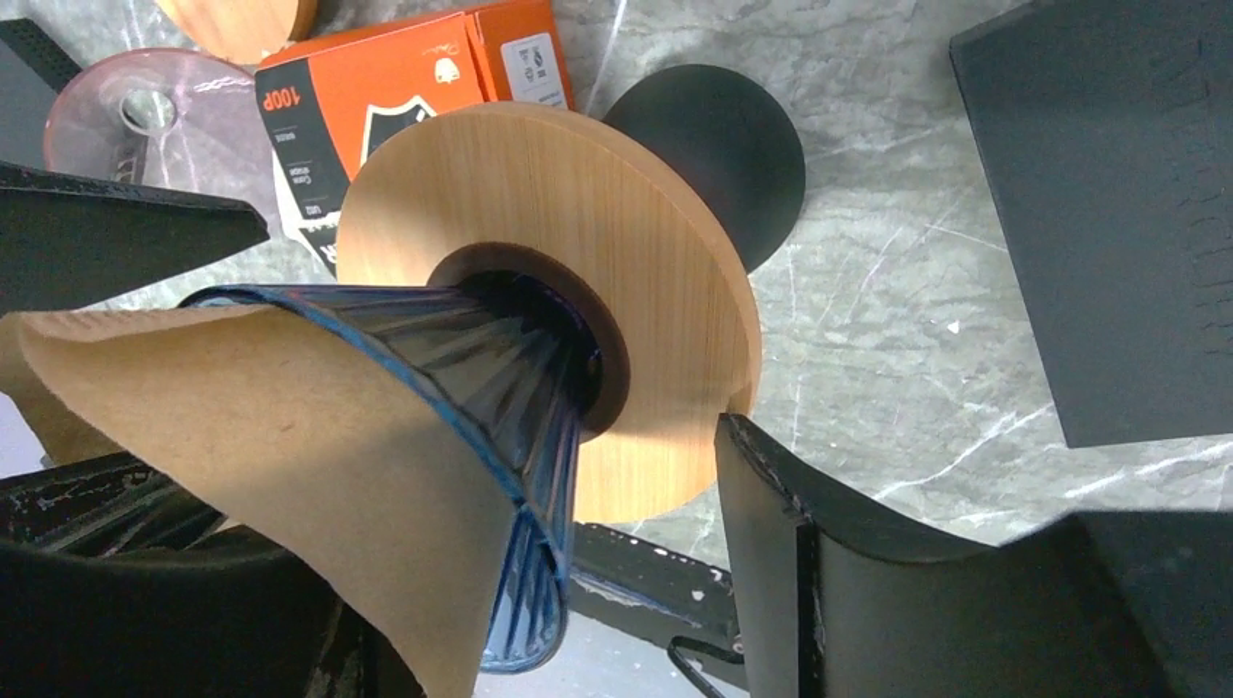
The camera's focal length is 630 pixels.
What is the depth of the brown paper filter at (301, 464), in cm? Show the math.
True size ≈ 6.9 cm
Opposite edges: (60, 312), (497, 588)
Apparent size = √((497 - 60)² + (588 - 312)²) = 517 px
Depth = focal length · true size / apparent size = 630 · 6.9 / 517 = 8.4 cm
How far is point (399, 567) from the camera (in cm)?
8.0
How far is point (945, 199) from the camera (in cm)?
23.8
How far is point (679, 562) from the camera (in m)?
0.427
